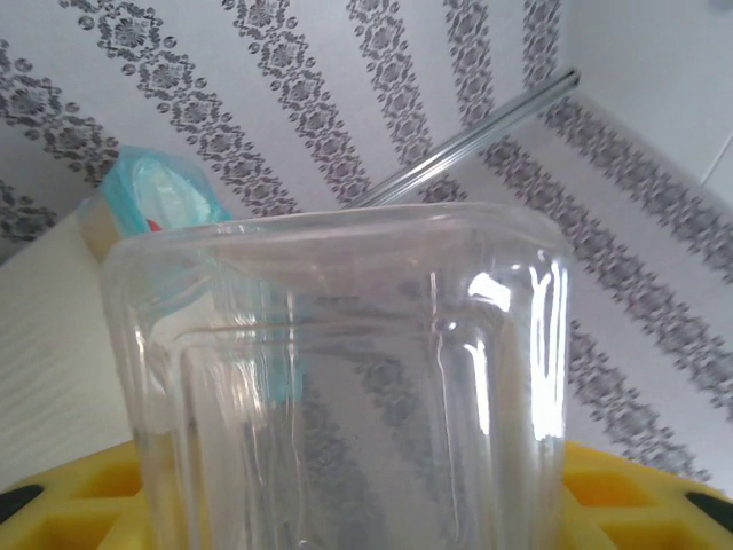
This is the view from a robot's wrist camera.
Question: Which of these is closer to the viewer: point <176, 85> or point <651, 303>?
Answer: When point <176, 85> and point <651, 303> are compared by distance to the camera, the closer is point <176, 85>.

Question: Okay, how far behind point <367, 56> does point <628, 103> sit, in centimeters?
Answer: The additional distance from the camera to point <628, 103>, beyond point <367, 56>, is 12.5 centimeters.

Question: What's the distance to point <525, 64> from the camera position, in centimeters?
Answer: The camera's distance to point <525, 64> comes out to 79.3 centimeters.

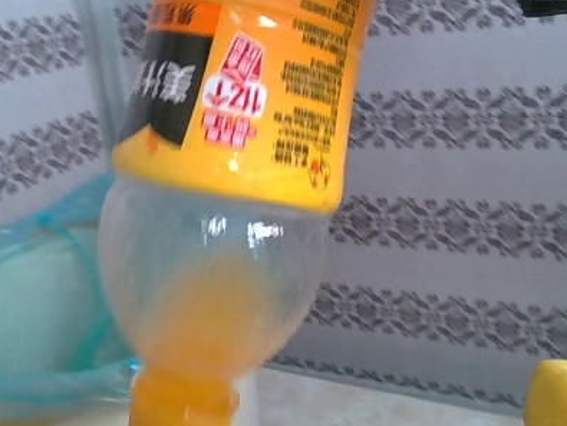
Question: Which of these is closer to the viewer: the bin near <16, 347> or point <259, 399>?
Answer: When the bin near <16, 347> and point <259, 399> are compared by distance to the camera, the closer is the bin near <16, 347>.

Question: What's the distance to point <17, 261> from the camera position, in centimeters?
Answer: The camera's distance to point <17, 261> comes out to 51.7 centimeters.

